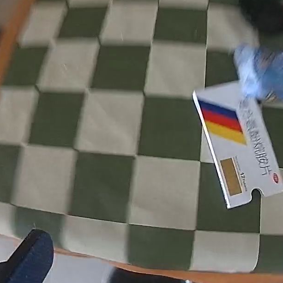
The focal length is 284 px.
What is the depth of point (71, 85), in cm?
36.0
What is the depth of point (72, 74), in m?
0.363
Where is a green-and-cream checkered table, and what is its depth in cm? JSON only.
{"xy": [122, 131], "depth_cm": 34.3}
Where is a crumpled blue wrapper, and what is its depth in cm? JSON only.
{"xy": [269, 72], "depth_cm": 31.4}
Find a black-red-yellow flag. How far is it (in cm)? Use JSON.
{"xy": [223, 122], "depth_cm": 33.1}
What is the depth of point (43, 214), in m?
0.333
